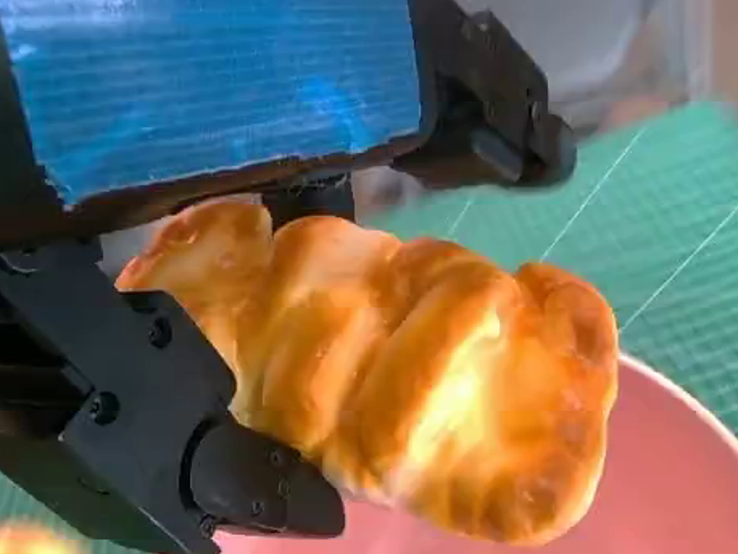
<question>From where the camera stands, is pixel x=105, y=99 or pixel x=484, y=245 closer?</question>
<answer>Should be pixel x=105, y=99.</answer>
<question>From where the camera stands, is pixel x=653, y=216 or pixel x=369, y=525 closer?</question>
<answer>Should be pixel x=369, y=525.</answer>
<question>From where the camera stands, is pixel x=595, y=39 or pixel x=219, y=95 closer?</question>
<answer>Should be pixel x=219, y=95.</answer>
<question>Depth to pixel x=592, y=240, please.</question>
<answer>Close to 37.9 cm.</answer>
<question>Estimate how far pixel x=653, y=216 lies from pixel x=105, y=99 in the physical scene.</question>
<answer>Close to 37.7 cm.</answer>
<question>need distance pixel x=595, y=39 to pixel x=219, y=95</question>
<answer>I'd say 97.0 cm.</answer>
